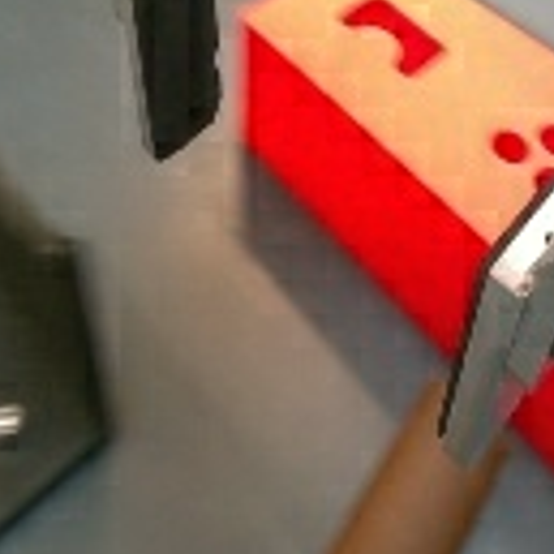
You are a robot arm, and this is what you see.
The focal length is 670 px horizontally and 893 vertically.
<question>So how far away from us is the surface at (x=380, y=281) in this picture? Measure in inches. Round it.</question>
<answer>11 inches</answer>
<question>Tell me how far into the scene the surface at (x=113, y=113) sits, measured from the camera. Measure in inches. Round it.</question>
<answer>13 inches</answer>
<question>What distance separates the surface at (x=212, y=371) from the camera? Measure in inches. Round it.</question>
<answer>10 inches</answer>
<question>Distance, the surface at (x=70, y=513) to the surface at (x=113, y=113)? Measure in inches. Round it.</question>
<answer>6 inches</answer>
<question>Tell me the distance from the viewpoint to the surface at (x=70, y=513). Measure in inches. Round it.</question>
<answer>9 inches</answer>
